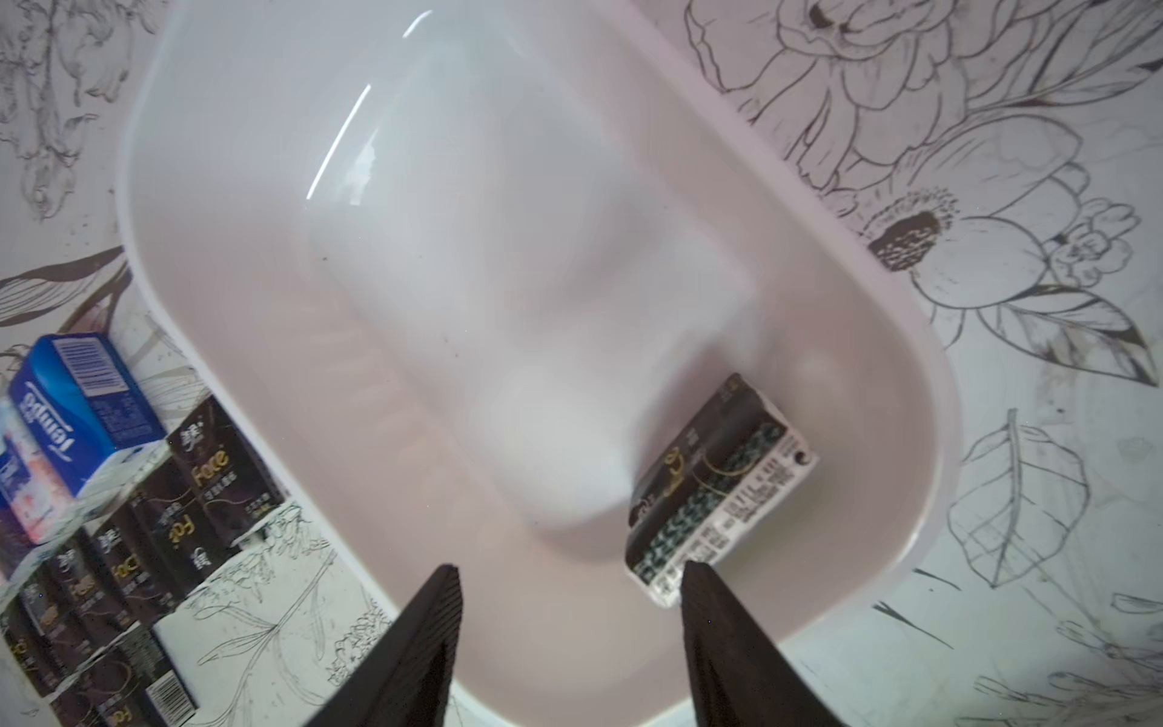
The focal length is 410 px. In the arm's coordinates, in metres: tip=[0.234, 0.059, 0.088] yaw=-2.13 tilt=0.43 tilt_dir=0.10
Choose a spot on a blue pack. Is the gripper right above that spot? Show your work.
Blue pack: at (86, 374)
Where the gripper would land: (624, 462)
Error right in the picture ≈ -0.301 m
Error up in the picture ≈ 0.021 m
Picture right, in the arm's axes = (cos(yaw), sin(yaw)) = (cos(-2.13), sin(-2.13)) = (-0.531, -0.848)
Picture up, in the arm's axes = (-sin(yaw), cos(yaw)) = (0.848, -0.531)
Move = error right * picture right + error up * picture up = -0.301 * (-0.531, -0.848) + 0.021 * (0.848, -0.531) = (0.178, 0.244) m
Goal = tip + move = (0.234, 0.059) + (0.178, 0.244) = (0.412, 0.303) m
Length of the move = sqrt(0.178^2 + 0.244^2) = 0.302 m
Lined up (within 0.02 m)? 0.302 >= 0.02, so no
